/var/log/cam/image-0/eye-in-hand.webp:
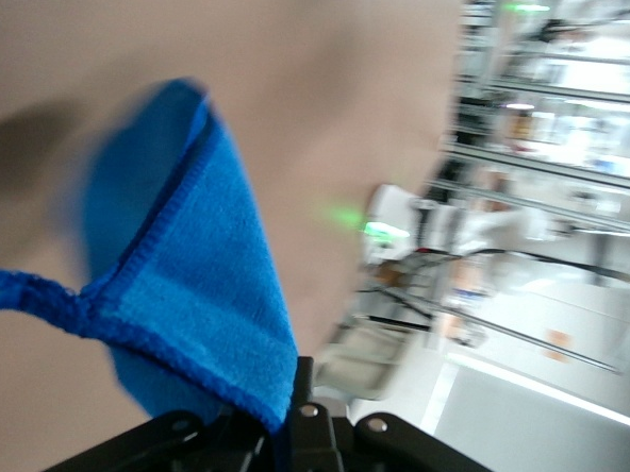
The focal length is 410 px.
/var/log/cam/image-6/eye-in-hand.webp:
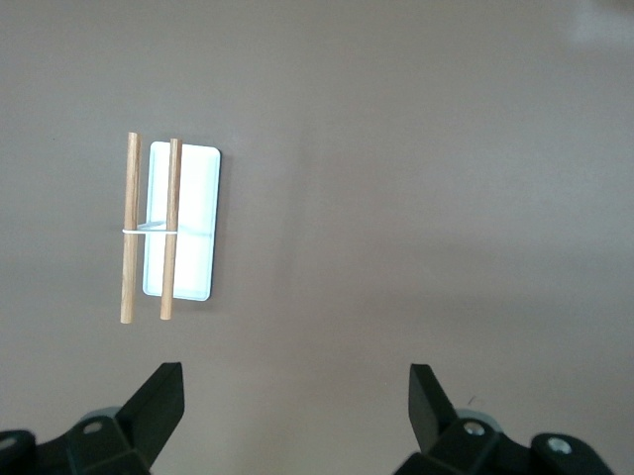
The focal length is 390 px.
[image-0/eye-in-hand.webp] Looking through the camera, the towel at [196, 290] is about 17.3 cm away.
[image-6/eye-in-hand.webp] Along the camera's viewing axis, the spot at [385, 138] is 58.6 cm out.
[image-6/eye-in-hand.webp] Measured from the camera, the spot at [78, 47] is 57.5 cm away.
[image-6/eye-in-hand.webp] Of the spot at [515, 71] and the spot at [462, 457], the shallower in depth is the spot at [462, 457].
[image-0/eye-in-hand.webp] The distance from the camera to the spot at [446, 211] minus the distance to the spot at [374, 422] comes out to 83.5 cm.
